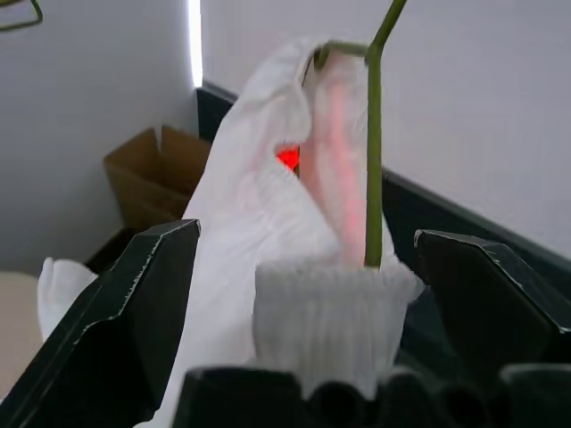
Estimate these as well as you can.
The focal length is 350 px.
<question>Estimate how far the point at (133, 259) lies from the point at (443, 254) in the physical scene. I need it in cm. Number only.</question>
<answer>7.2</answer>
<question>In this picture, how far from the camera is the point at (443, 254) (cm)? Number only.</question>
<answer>8.8</answer>
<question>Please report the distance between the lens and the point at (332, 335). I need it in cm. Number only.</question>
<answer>8.7</answer>
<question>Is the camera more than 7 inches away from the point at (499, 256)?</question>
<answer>No</answer>
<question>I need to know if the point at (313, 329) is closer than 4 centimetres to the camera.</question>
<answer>No</answer>
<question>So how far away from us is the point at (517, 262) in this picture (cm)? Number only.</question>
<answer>7.1</answer>
